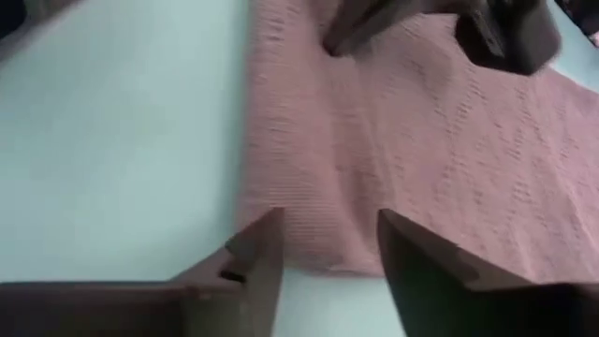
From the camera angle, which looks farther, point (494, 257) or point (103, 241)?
point (494, 257)

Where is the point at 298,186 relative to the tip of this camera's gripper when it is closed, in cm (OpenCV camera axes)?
(-1.1, -1.0, 3.6)

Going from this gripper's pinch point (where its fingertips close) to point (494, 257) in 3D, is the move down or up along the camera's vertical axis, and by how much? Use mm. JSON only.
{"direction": "down", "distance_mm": 36}

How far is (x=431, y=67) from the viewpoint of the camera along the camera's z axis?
22.0cm

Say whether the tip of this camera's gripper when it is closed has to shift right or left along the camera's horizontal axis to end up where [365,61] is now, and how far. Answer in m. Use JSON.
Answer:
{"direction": "right", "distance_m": 0.034}

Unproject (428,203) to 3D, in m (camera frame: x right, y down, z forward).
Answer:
(0.080, 0.021, 0.188)

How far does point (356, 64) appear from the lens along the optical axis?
0.650 ft

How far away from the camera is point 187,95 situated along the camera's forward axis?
0.152m

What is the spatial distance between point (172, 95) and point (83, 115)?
0.039 m

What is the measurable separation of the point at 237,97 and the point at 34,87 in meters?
0.086

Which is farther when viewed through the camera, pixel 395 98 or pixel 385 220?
pixel 395 98

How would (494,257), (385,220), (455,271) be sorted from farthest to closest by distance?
(494,257) > (385,220) > (455,271)

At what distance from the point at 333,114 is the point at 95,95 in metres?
0.117

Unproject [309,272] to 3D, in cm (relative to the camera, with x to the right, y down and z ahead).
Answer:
(0.5, 5.2, 15.2)

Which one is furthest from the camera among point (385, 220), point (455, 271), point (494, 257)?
point (494, 257)

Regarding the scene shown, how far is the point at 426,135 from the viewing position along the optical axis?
0.206 metres

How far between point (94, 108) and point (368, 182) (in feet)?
0.443

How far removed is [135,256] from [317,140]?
0.325 ft

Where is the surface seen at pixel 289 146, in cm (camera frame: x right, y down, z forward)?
(-0.5, -1.1, 15.1)

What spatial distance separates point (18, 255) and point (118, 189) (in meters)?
0.037

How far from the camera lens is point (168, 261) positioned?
0.411 ft

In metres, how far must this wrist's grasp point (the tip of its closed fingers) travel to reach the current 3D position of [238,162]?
0.067

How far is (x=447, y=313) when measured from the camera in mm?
64

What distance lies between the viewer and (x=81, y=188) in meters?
0.117

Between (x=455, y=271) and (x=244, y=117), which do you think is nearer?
(x=455, y=271)

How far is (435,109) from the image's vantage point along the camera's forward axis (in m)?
0.215

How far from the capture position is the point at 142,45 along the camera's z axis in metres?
0.148
